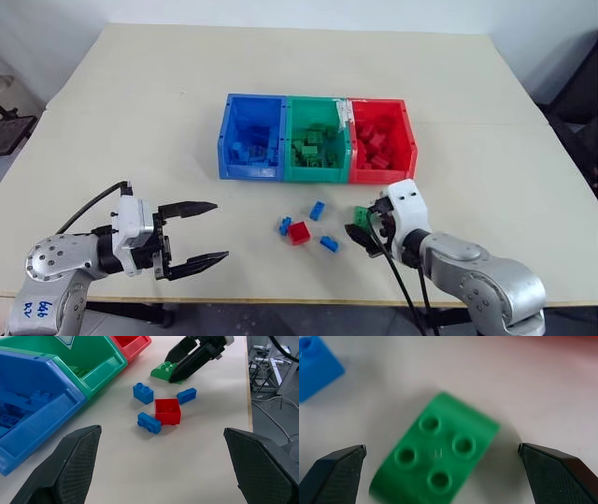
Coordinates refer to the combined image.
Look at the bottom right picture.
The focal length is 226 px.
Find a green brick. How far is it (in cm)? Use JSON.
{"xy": [436, 461], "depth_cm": 9.2}
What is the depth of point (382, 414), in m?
0.13
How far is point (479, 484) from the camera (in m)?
0.11
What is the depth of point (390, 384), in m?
0.14
